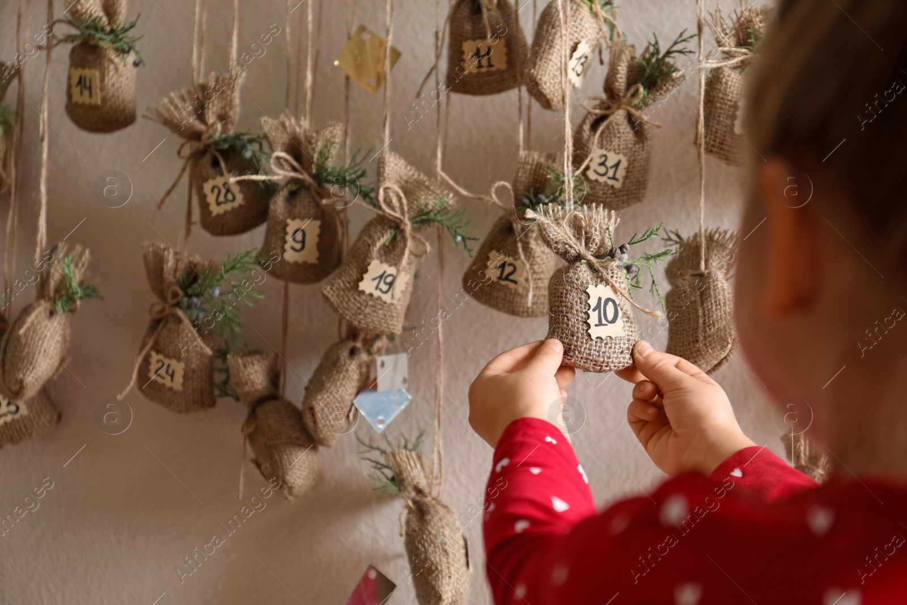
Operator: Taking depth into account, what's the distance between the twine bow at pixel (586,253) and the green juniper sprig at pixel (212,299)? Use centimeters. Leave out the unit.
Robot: 36.1
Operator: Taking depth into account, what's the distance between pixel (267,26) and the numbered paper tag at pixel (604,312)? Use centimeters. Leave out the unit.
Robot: 47.9
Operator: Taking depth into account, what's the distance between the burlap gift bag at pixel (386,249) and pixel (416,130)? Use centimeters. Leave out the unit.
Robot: 16.6
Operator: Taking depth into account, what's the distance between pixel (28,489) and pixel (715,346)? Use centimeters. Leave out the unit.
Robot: 70.4
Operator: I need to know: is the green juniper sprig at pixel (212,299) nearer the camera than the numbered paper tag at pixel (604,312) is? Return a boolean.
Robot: False
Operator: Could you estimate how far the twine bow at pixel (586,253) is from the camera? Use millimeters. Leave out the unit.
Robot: 608
